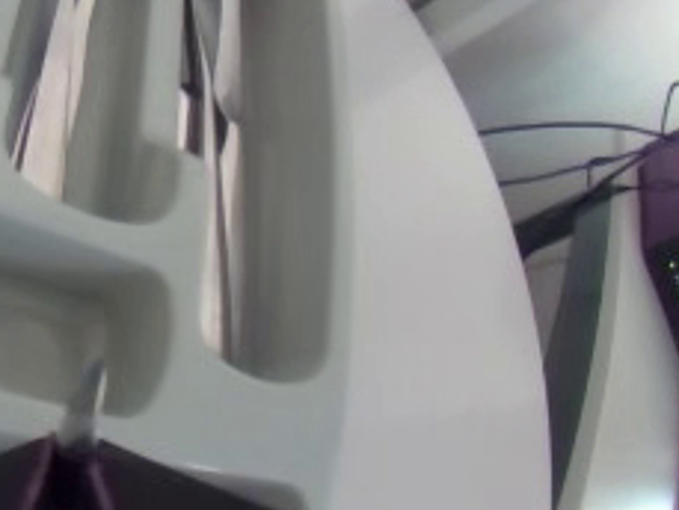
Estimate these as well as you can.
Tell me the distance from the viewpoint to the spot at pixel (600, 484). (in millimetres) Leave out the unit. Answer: 514
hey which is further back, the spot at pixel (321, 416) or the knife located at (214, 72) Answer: knife located at (214, 72)
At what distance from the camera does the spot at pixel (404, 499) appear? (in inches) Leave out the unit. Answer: 12
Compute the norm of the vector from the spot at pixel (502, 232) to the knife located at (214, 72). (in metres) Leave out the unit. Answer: 0.26
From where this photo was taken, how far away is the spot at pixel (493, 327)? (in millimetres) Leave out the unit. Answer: 416
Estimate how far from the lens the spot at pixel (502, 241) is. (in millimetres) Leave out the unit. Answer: 464
